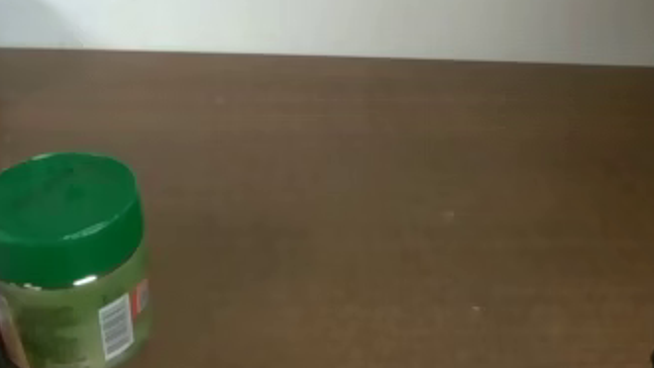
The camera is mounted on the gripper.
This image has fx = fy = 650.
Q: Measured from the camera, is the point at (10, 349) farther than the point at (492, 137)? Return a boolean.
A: false
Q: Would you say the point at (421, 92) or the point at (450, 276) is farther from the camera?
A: the point at (421, 92)
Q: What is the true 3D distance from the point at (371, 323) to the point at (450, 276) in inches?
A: ~2.5 inches
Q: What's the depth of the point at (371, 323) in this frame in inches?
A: ~13.4 inches
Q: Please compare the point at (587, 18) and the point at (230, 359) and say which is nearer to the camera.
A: the point at (230, 359)
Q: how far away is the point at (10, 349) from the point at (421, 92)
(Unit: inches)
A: ~15.8 inches
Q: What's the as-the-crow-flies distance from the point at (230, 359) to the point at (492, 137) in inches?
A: ~11.9 inches
